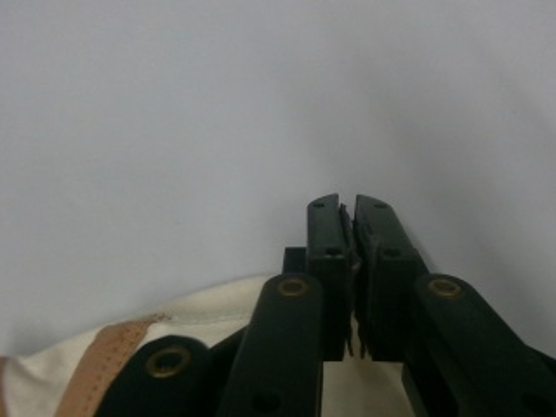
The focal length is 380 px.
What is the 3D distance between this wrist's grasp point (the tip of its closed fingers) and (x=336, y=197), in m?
0.012

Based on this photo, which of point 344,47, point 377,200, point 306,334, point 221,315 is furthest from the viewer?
point 344,47

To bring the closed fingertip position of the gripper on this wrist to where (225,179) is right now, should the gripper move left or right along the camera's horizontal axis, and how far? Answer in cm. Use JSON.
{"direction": "left", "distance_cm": 3.4}

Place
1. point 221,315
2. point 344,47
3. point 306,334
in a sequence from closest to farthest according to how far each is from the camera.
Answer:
1. point 306,334
2. point 221,315
3. point 344,47

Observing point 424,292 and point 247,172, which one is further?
point 247,172

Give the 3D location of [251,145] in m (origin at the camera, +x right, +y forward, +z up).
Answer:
(-0.008, 0.123, 0.020)

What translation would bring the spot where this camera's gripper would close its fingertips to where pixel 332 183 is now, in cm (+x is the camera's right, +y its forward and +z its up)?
(-0.1, 0.5, 1.4)

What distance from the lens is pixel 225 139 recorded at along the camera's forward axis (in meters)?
0.124

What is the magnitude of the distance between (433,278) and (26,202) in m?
0.120

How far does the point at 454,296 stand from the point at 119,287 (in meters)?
0.089

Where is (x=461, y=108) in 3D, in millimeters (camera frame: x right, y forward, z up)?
(61, 121, 34)

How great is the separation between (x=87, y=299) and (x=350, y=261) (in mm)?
77

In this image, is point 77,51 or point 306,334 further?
point 77,51

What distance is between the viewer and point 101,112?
13.1cm

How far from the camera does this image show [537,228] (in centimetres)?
10.6

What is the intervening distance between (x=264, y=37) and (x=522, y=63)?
0.092 m

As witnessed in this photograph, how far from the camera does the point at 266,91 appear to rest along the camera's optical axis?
0.129m

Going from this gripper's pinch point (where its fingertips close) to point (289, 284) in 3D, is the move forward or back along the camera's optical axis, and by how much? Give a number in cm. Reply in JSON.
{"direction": "back", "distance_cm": 3.7}

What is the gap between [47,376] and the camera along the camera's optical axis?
85mm

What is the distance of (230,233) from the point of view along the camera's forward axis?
0.372ft

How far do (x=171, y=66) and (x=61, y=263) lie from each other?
0.073 metres

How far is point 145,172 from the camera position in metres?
0.122

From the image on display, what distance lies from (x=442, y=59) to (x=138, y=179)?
0.110 metres

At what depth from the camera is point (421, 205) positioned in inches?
4.39

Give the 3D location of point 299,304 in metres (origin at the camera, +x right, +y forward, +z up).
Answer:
(0.004, 0.068, -0.017)

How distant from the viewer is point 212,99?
130 millimetres
